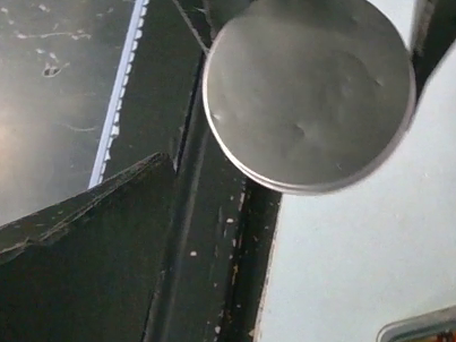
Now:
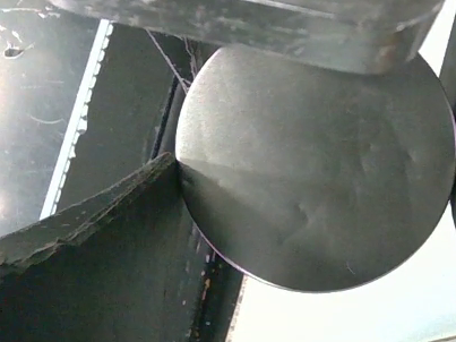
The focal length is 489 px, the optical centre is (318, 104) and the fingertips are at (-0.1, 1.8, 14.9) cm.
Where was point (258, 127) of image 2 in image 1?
[263, 72]
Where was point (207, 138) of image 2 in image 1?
[226, 84]
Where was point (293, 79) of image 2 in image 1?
[285, 37]
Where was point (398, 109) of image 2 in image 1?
[365, 49]
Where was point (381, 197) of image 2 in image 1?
[358, 113]
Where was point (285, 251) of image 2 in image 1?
[290, 159]
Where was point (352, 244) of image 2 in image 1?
[340, 148]
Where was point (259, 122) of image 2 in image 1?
[263, 69]
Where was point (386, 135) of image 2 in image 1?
[358, 69]
